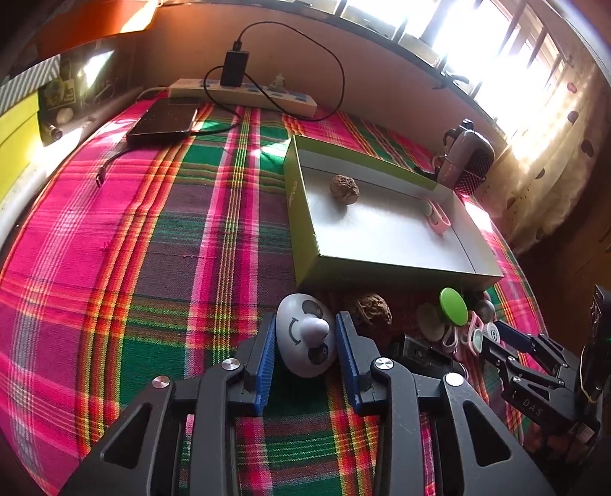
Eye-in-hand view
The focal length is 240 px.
Width across the walnut at (344, 190), please. Roughly is fine. Say it as you would aloud. Three centimetres.
Camera-to-walnut at (344, 190) range? Roughly is fine. Say it as you would aloud. Twenty centimetres.
Find the distance between the plaid cloth and the camera. Roughly is fine. Say it as you would aloud. Eleven centimetres.
the green box vs the panda ball, which is further away The green box.
